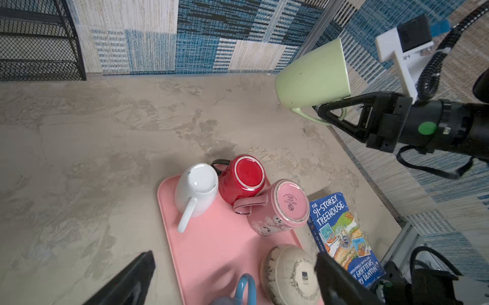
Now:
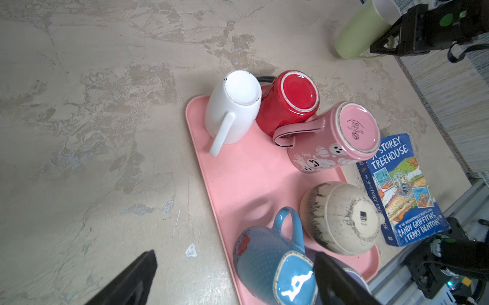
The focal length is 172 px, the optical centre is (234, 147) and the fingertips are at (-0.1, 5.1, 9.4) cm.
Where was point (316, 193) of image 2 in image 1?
[269, 257]
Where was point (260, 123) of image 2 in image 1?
[222, 195]
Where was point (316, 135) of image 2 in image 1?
[263, 207]
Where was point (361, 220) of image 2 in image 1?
[303, 280]
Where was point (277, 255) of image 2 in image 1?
out of view
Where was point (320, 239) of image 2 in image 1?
[275, 302]
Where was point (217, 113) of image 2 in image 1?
[183, 197]
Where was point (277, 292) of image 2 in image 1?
out of view
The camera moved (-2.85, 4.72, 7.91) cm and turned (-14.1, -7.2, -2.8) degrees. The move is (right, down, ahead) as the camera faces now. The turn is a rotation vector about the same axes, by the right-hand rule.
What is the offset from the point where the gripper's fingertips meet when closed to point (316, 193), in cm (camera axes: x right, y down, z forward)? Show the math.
Same point in image 1: (269, 257)
Lens distortion: small
Without the rotation = (269, 257) rotated by (14.1, 7.2, 2.8) degrees = (283, 209)
Parallax in x = 283 - 316 = -33 px
Pixels from centre = 283 - 234 = 49 px
Depth = (focal length × move right - pixels from centre × move ahead) / parallax = (172 × (-2.85) - 49 × 7.91) / (-33) = (-490.2 - 387.59) / (-33) = -877.79 / (-33) = 26.6 cm
Right of the camera ≈ 12.8 cm
Down from the camera ≈ 6.7 cm
Offset = (right, down, depth) - fingertips = (12.8, 6.7, 26.6) - (-0.1, 5.1, 9.4) = (12.9, 1.6, 17.2) cm
Between the fingers? no
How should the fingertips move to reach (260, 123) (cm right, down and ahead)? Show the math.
Same point in image 1: (222, 195)
Lens distortion: small, but non-square pixels can throw off triangulation
Estimated depth ≈ 33.1 cm
Right of the camera ≈ 4.9 cm
Down from the camera ≈ -4.3 cm
Offset = (right, down, depth) - fingertips = (4.9, -4.3, 33.1) - (-0.1, 5.1, 9.4) = (5.0, -9.4, 23.7) cm
Between the fingers? no
